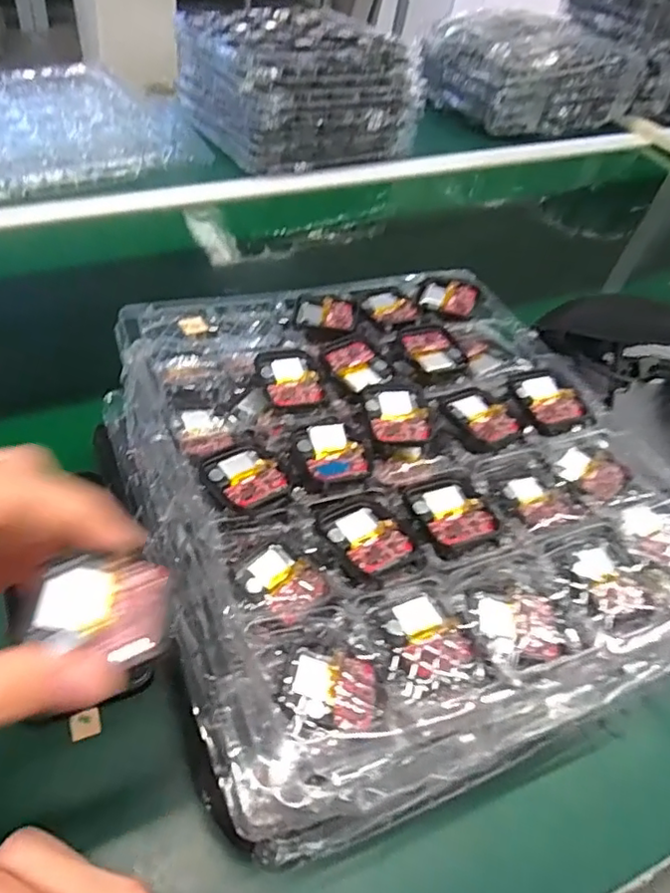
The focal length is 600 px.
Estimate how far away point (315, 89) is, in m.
0.82
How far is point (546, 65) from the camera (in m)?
0.96
